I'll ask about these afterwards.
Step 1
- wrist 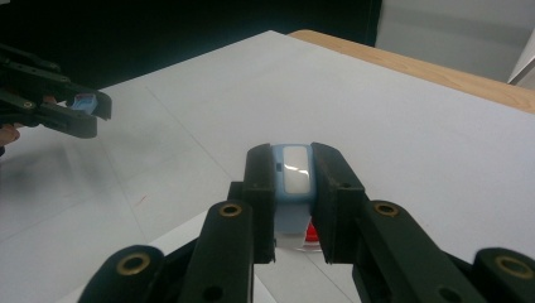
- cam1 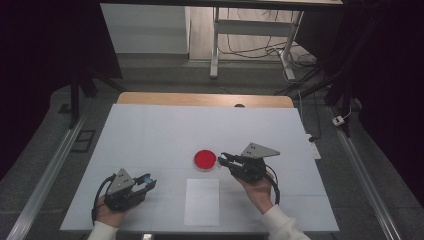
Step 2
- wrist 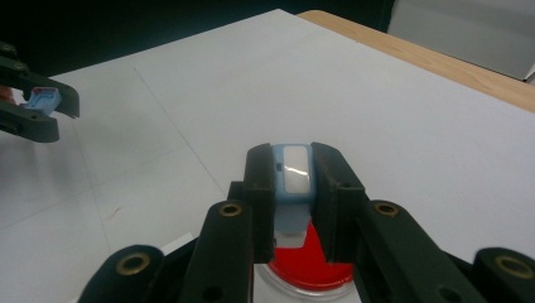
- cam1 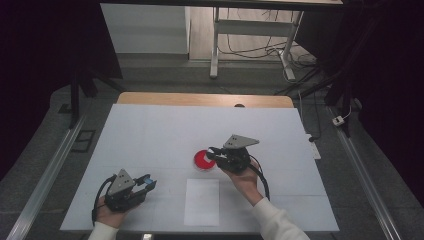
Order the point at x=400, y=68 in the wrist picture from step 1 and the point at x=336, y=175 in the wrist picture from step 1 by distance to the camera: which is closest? the point at x=336, y=175 in the wrist picture from step 1
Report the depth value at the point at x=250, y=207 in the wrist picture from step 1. 7.1 centimetres
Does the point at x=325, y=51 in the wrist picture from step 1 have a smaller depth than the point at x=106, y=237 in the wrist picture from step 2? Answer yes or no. no
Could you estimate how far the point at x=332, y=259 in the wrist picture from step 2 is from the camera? 7.8 centimetres
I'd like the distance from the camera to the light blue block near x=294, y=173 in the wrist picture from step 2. 9.0 centimetres
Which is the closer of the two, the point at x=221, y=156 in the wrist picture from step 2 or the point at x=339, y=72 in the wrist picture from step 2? the point at x=221, y=156 in the wrist picture from step 2
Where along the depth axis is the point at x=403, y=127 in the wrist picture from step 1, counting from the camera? 30.1 centimetres
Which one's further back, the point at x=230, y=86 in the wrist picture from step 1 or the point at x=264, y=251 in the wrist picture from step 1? the point at x=230, y=86 in the wrist picture from step 1
